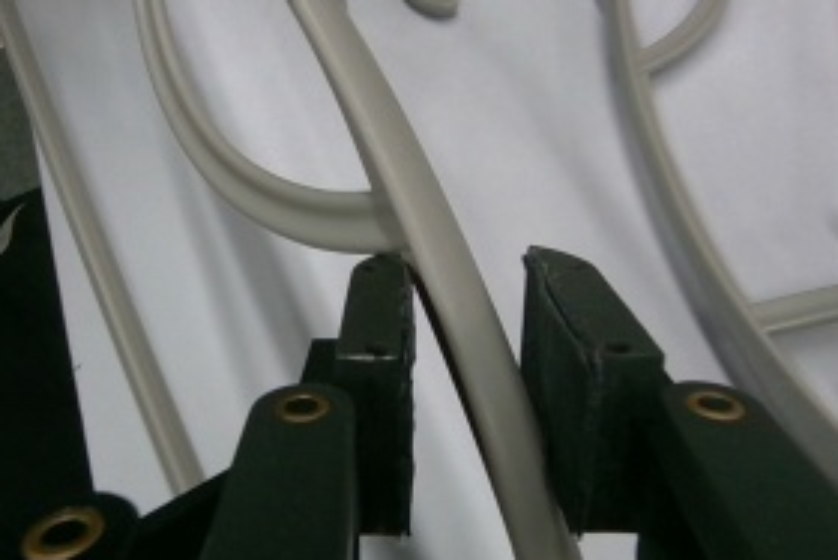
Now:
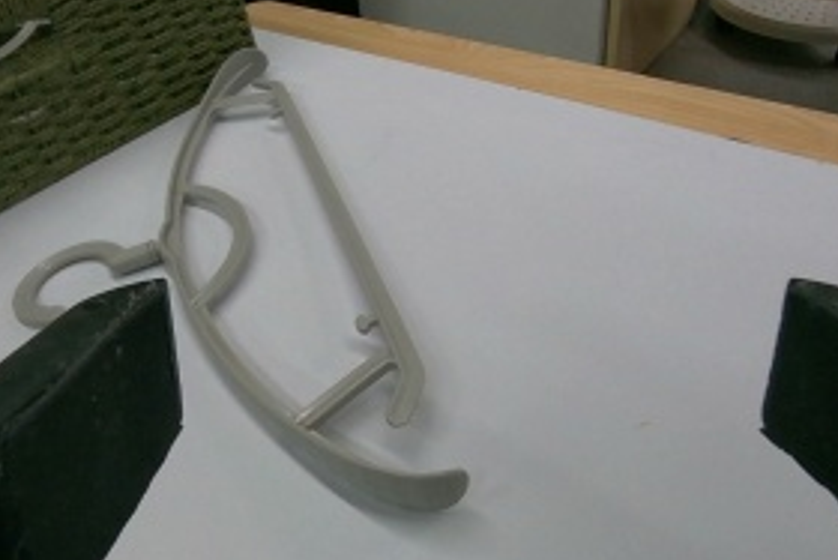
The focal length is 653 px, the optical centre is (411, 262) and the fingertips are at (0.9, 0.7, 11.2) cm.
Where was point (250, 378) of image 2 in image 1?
[690, 209]
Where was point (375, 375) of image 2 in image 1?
out of view
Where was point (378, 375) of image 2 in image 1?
out of view
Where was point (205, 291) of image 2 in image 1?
[650, 54]
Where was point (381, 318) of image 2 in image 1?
out of view
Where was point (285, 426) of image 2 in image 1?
[735, 315]
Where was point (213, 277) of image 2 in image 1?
[665, 37]
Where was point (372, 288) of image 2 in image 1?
out of view
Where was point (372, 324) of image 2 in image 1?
out of view
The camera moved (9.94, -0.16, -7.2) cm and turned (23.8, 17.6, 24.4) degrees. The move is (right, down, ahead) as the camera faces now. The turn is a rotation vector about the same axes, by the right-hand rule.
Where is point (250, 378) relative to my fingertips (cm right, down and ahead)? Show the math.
Same point in image 1: (690, 209)
Lens distortion: small
Corrected for the turn = (690, 209) rotated by (-23.8, -17.6, -24.4) degrees = (494, 409)
Shift in x = 494 − 250 = 244 px
Pixels from centre = 494 − 411 = 83 px
Depth = (focal length × move right − pixels from centre × move ahead) ÷ shift = (653 × 9.94 − 83 × (-7.2)) ÷ 244 = (6490.82 − (-597.6)) ÷ 244 = 7088.42 ÷ 244 = 29.1 cm
Right of the camera = (x − centre x) × depth ÷ focal length = (250 − 411) × 29.1 ÷ 653 = -7.2 cm
Down from the camera = (y − centre y) × depth ÷ focal length = (378 − 262) × 29.1 ÷ 653 = 5.2 cm
Offset = (right, down, depth) − fingertips = (-7.2, 5.2, 29.1) − (0.9, 0.7, 11.2) = (-8.1, 4.5, 17.9) cm
Between the fingers? no
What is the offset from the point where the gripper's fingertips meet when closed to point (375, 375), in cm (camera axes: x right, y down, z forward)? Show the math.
Same point in image 1: out of view, so can't triangulate
Depth ≈ 27.2 cm
Right of the camera = (x − centre x) × depth ÷ focal length = (375 − 411) × 27.2 ÷ 653 = -1.5 cm
Down from the camera = (y − centre y) × depth ÷ focal length = (375 − 262) × 27.2 ÷ 653 = 4.7 cm
Offset = (right, down, depth) − fingertips = (-1.5, 4.7, 27.2) − (0.9, 0.7, 11.2) = (-2.4, 4.0, 16.0) cm
Between the fingers? no
